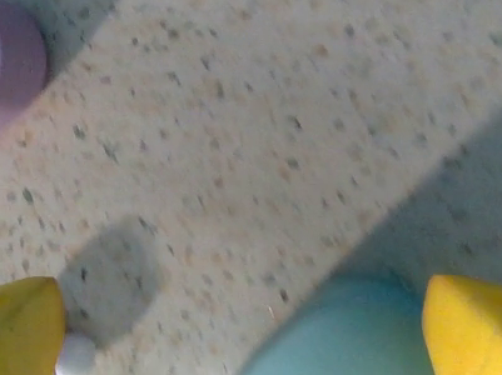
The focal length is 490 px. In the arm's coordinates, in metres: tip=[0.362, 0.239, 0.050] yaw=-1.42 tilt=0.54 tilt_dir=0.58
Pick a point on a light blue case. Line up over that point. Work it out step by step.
Light blue case: pixel (327, 359)
Going straight down, the gripper lands at: (276, 254)
Error right in the image ≈ 0.015 m
Error up in the image ≈ -0.016 m
Image right, in the arm's axes = (cos(yaw), sin(yaw)) = (cos(-1.42), sin(-1.42)) = (0.150, -0.989)
Image up, in the arm's axes = (-sin(yaw), cos(yaw)) = (0.989, 0.150)
Move = error right · image right + error up · image up = 0.015 · (0.150, -0.989) + (-0.016) · (0.989, 0.150) = (-0.014, -0.017) m
Target = tip + move = (0.362, 0.239) + (-0.014, -0.017) = (0.348, 0.222) m
Distance to move = √((-0.014)² + (-0.017)²) = 0.022 m
Already lined up (within 0.02 m)? 0.022 ≥ 0.02, so no
